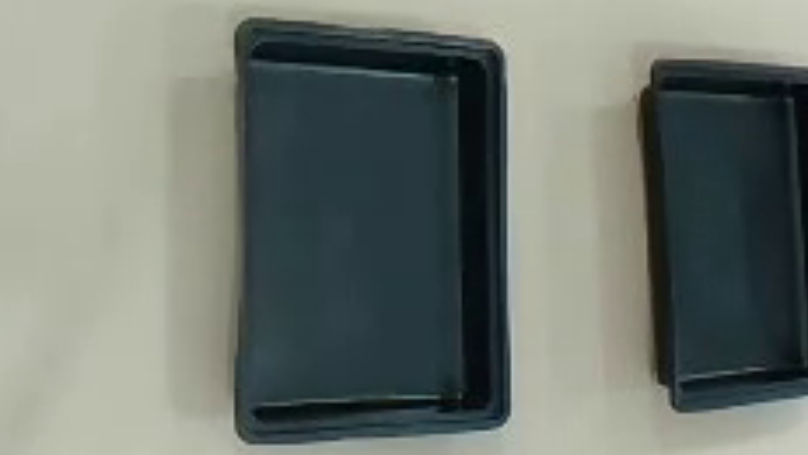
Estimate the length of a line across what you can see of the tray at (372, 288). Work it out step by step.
Real span ~ 12.8 cm
Edges: (243, 232), (505, 232)
Apparent span = 505 - 243 = 262 px
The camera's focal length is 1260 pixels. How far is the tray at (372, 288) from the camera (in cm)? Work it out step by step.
Depth = focal length * real span / apparent span = 1260 * 12.8 / 262 = 61.6 cm
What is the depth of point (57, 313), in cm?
53.7
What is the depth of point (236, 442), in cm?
57.7
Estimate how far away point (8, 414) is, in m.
0.525
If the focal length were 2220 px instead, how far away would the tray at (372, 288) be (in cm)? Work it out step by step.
Depth = focal length * real span / apparent span = 2220 * 12.8 / 262 = 108.5 cm
